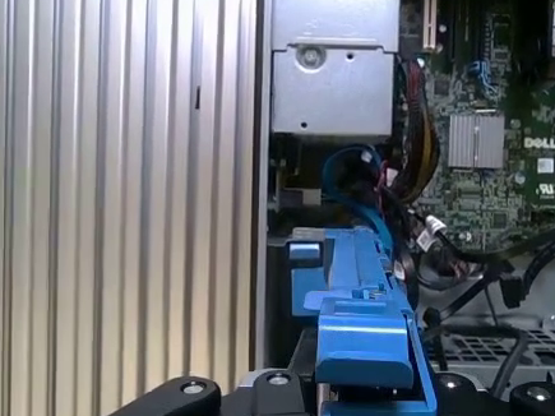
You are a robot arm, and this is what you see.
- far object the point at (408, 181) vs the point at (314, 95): The point at (408, 181).
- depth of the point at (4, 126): 17.4 inches.
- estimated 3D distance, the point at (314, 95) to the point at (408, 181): 4.6 inches.
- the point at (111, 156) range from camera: 17.1 inches.
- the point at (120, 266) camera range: 17.4 inches.
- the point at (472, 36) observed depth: 15.2 inches.
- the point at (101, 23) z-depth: 17.1 inches.
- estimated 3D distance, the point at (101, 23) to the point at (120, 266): 8.1 inches.
